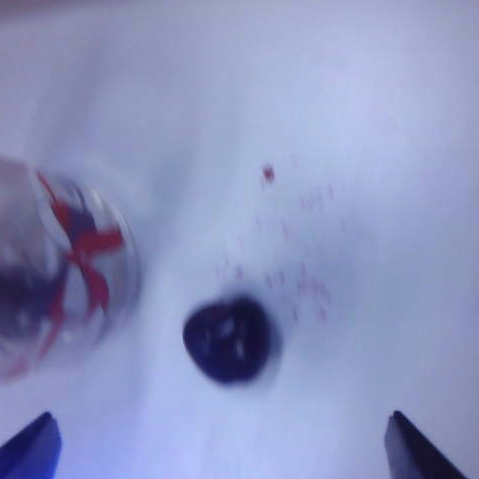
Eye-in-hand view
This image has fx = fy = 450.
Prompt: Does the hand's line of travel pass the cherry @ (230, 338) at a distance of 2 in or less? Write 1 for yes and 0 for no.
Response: 1

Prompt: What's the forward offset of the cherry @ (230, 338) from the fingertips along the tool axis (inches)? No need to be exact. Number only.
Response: 2

